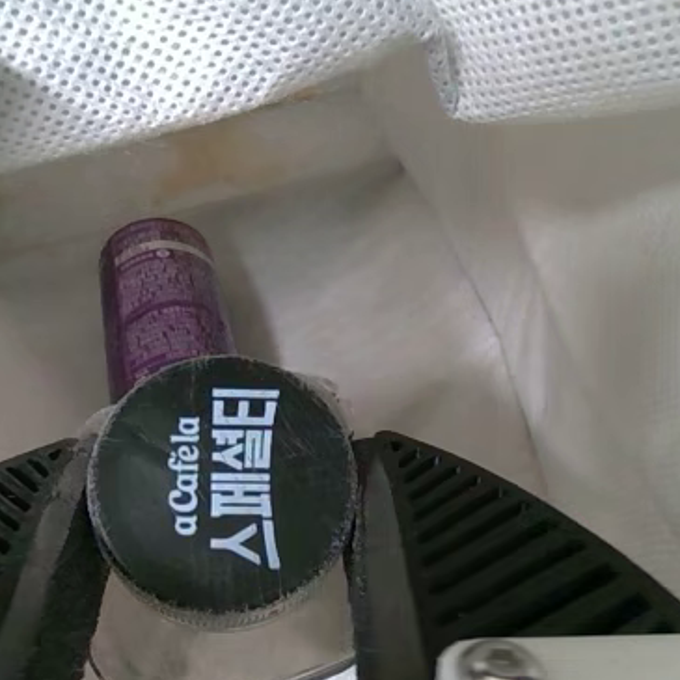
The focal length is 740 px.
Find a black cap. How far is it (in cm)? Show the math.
Pixel: (224, 487)
Edge pixels: (116, 568), (330, 408)
Apparent span = √((330 − 116)² + (568 − 408)²) = 267 px
Actual span ≈ 3.6 cm
Depth = focal length × actual span / apparent span = 740 × 3.6 / 267 = 10.0 cm
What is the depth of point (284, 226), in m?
0.40
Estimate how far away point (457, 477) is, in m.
0.10
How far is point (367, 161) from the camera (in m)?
0.42
